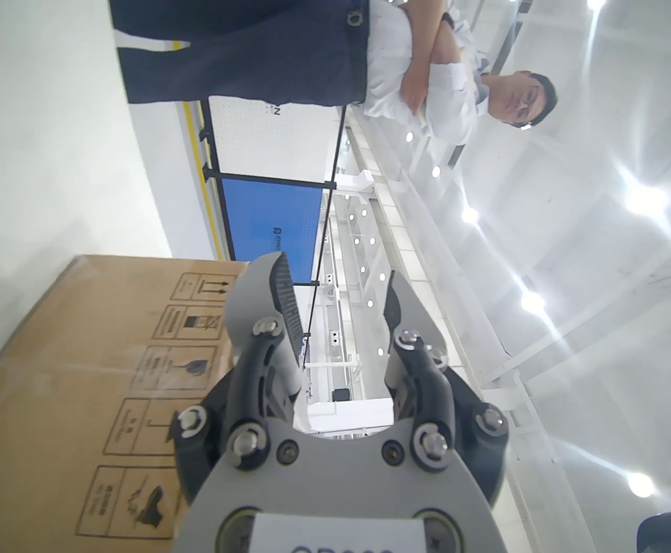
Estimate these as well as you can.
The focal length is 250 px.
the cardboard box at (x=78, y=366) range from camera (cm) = 15.7
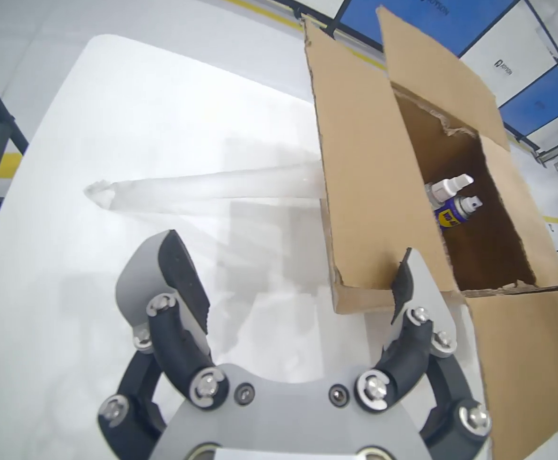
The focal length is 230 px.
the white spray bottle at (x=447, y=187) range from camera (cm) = 28.5
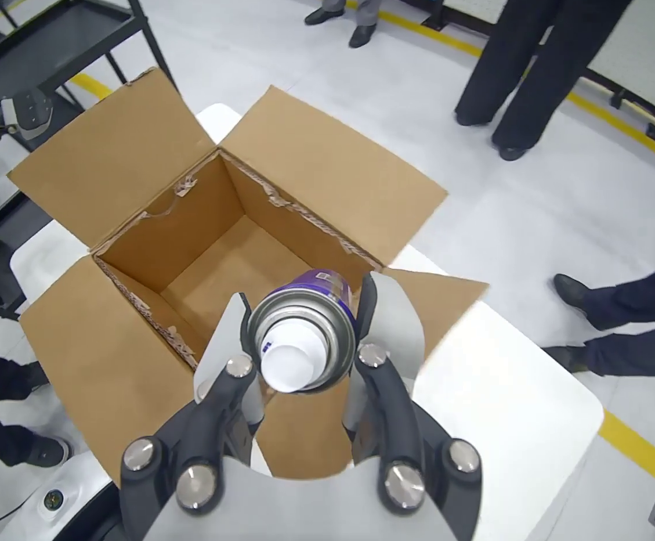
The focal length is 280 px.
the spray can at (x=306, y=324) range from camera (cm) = 9.0
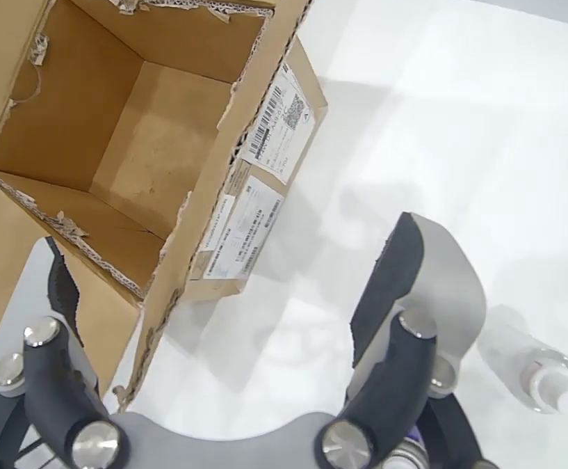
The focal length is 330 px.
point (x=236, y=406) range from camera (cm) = 38.3
